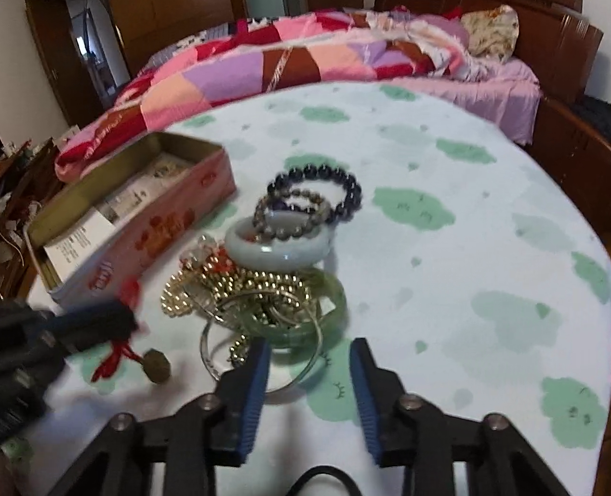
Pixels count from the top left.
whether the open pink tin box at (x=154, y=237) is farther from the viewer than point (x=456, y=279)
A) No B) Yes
B
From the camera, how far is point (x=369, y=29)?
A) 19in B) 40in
B
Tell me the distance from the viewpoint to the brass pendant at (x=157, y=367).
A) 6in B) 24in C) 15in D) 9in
A
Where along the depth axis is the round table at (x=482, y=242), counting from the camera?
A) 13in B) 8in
B
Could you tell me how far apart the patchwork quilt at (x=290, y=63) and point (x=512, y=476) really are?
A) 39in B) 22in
A
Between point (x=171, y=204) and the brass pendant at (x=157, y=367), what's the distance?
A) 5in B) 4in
A
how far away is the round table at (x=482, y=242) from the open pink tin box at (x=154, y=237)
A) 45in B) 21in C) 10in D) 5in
C
